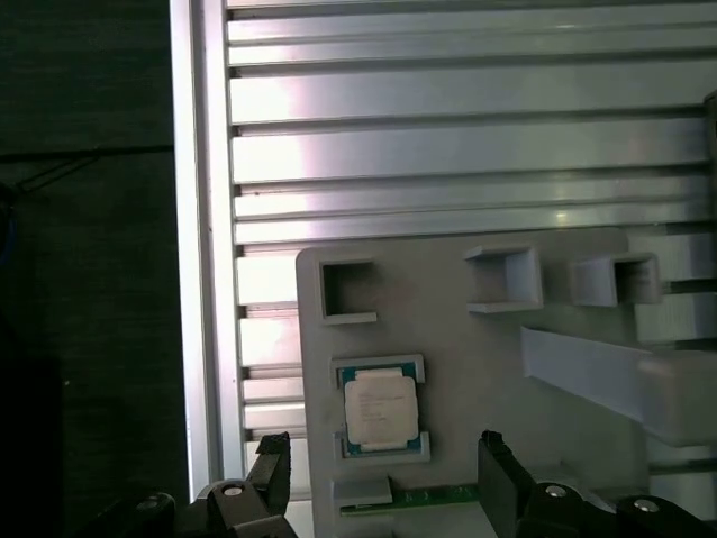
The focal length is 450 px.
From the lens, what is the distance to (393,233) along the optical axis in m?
0.29

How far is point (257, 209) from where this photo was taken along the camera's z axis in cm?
29.4

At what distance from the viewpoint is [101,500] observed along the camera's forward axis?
3.551 ft

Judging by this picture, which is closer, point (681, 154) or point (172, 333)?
point (681, 154)

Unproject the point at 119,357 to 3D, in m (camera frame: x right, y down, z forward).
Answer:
(-0.600, 0.223, 1.107)

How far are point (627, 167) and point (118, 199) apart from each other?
1.16 meters

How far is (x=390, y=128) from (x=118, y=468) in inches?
45.78

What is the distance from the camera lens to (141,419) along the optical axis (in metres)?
1.10

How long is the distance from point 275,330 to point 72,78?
4.062 ft

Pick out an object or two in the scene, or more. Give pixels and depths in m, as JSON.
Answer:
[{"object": "green memory stick", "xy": [432, 495], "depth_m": 0.267}, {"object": "cpu", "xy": [380, 407], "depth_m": 0.266}]

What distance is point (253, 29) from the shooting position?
0.30 metres

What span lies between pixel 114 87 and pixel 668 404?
1.36 metres

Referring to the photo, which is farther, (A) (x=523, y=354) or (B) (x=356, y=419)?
(A) (x=523, y=354)

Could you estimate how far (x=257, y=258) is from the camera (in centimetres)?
29.2

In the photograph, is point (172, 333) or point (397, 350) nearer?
point (397, 350)

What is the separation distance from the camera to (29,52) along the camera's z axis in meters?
1.16

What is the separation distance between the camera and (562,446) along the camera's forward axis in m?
0.28

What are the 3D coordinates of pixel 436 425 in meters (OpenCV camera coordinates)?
(0.050, 0.099, 0.282)
